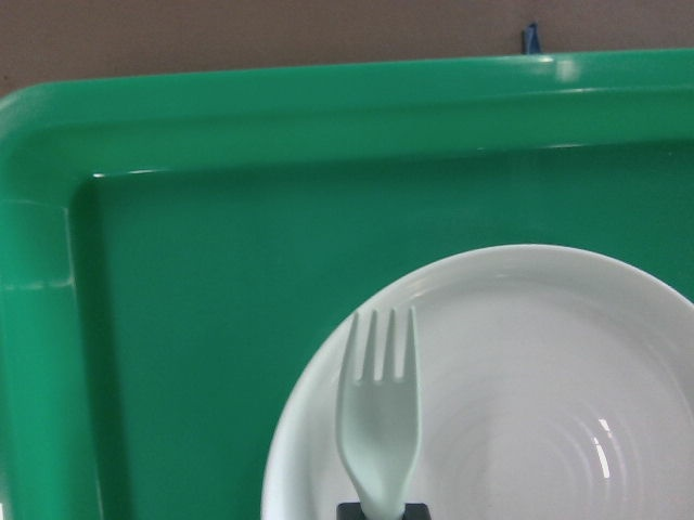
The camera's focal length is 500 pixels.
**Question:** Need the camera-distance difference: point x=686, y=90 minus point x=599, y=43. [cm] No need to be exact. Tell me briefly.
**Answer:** Something like -3 cm.

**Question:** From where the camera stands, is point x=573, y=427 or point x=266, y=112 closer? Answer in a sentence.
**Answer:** Point x=266, y=112 sits closer.

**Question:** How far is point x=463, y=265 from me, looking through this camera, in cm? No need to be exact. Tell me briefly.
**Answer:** Approximately 17 cm.

